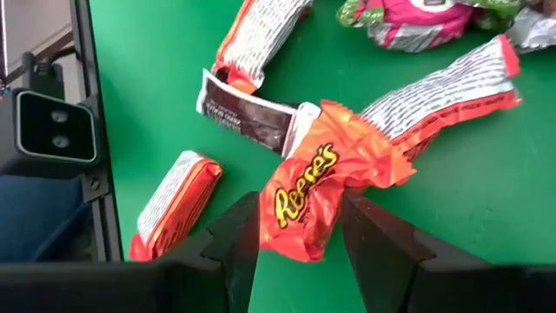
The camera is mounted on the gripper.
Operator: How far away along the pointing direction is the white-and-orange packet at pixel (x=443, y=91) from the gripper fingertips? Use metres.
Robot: 0.010 m
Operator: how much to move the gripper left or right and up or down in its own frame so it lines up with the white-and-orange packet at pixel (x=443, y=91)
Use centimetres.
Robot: 5.2 cm right; 4.2 cm up
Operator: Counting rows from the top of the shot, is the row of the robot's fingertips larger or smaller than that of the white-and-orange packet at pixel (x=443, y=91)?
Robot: larger
